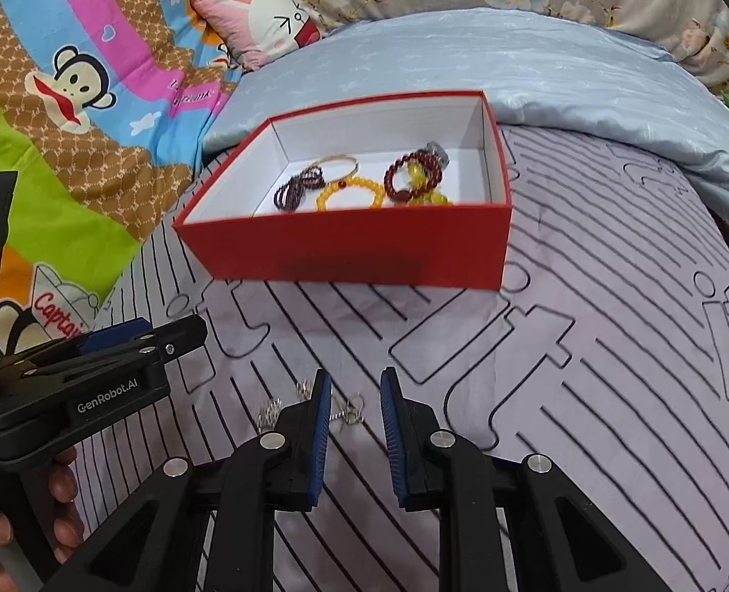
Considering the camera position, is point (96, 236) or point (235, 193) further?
point (96, 236)

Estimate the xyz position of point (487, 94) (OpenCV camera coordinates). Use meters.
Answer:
(0.140, -0.227, 0.288)

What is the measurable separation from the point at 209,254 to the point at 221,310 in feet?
0.149

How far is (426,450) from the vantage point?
0.244ft

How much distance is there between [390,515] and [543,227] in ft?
0.696

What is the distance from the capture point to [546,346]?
15.8 cm

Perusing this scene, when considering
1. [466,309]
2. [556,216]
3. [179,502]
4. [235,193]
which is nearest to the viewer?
[179,502]

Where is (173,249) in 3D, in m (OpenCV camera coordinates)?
(-0.208, -0.051, 0.302)

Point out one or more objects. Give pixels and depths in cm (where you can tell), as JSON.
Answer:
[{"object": "pink pillow", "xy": [260, 17]}, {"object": "pale blue quilt", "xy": [532, 73], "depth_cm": 32.4}]

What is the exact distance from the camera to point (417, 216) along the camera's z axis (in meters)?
0.152

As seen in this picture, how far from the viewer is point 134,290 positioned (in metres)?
0.283

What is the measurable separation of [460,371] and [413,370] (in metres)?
0.026

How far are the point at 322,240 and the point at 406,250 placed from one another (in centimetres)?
4.9

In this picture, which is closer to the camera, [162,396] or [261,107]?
[162,396]

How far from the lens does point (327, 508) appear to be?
0.449 feet

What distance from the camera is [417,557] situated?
4.44 inches

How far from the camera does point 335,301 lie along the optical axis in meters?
0.211

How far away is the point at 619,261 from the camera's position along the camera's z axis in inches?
6.80
